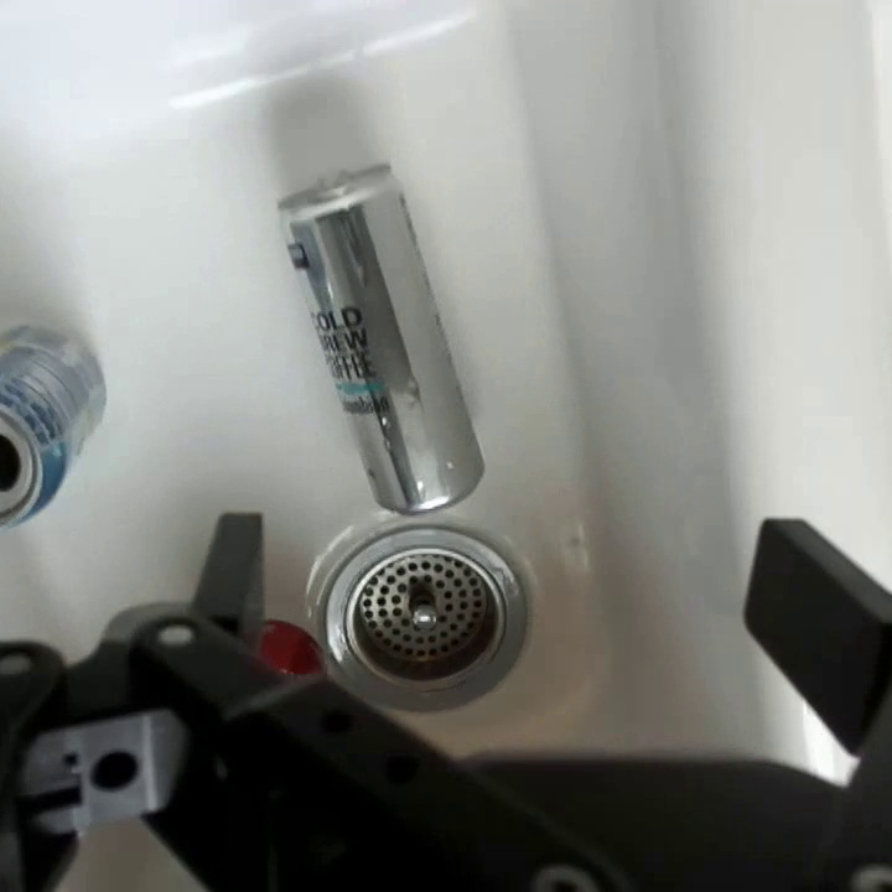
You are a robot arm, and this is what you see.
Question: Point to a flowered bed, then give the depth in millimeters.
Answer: This image doesn't seem to have a flowered bed in it.

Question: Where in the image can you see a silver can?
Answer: [388, 347]

